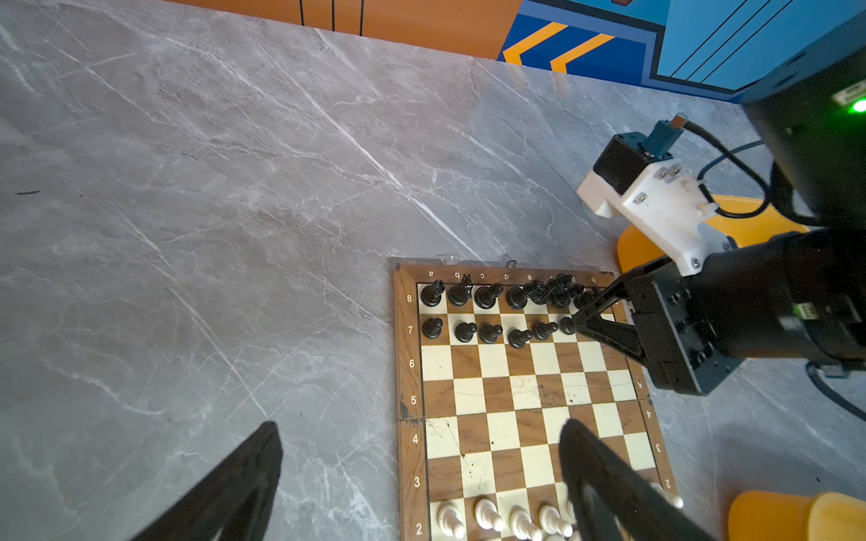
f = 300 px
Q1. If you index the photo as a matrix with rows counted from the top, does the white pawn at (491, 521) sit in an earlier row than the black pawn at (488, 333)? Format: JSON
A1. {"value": "no"}

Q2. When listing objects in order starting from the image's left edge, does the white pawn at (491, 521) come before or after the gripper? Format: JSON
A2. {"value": "after"}

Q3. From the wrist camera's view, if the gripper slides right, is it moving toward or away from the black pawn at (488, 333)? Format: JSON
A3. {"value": "toward"}

